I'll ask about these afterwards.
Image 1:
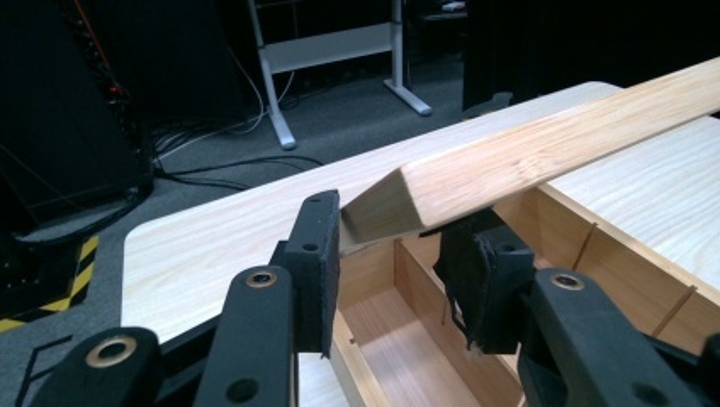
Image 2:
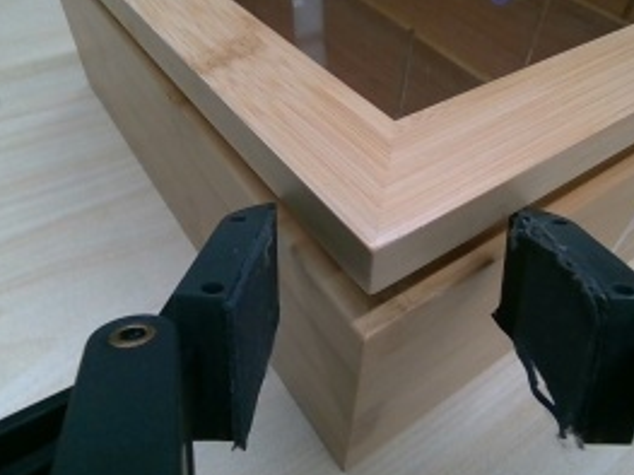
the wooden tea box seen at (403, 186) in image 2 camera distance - 8cm.
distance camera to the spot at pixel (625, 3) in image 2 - 23cm.
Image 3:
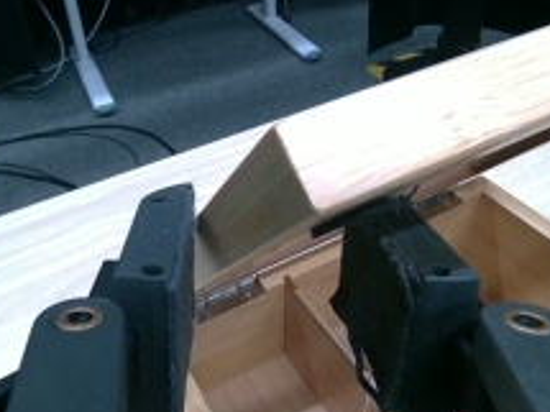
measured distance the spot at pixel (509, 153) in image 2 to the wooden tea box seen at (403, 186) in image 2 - 2cm.
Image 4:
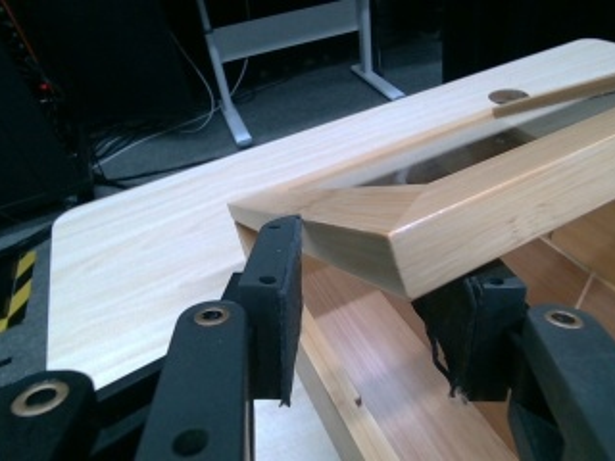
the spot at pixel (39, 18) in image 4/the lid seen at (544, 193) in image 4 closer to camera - The lid seen at (544, 193) in image 4.
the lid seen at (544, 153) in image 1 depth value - 8cm.
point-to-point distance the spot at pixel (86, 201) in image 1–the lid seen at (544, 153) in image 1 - 181cm.
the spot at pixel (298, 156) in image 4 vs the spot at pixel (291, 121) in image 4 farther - The spot at pixel (291, 121) in image 4.
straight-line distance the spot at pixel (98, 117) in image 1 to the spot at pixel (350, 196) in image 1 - 135cm.
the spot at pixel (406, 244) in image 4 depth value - 8cm.
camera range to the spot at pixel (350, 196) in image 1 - 46cm.
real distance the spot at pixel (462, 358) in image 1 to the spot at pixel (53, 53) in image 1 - 157cm.
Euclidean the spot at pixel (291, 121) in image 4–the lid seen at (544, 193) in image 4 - 195cm.
